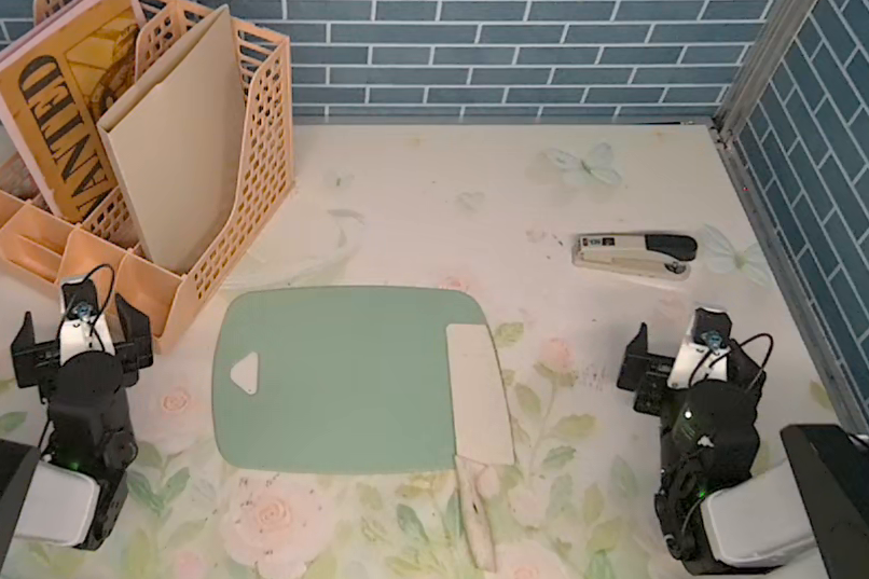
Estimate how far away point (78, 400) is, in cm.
68.4
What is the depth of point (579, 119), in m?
1.266
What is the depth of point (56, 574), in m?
0.822
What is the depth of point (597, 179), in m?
1.174
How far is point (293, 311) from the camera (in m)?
1.044
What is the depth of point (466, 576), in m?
0.820
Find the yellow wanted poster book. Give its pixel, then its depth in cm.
(51, 84), 92.3 cm
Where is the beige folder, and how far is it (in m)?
(176, 141), 0.957 m
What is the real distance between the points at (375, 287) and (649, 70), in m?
0.547
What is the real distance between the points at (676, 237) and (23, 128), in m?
0.832
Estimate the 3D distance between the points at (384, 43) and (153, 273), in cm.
47.5
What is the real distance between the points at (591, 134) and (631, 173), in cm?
8.9
